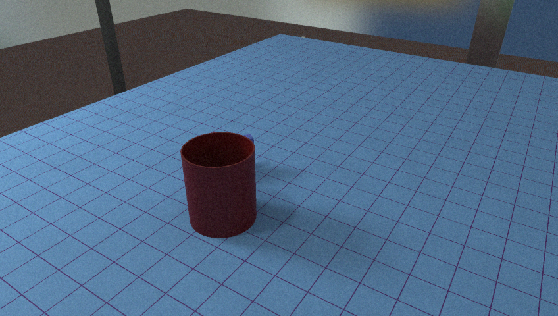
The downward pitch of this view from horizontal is 30°.
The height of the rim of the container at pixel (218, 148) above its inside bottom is 7.5 cm.
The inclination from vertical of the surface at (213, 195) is 0°.
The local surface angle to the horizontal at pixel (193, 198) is 90°.
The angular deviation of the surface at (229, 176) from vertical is 0°.
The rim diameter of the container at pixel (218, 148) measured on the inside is 6.5 cm.
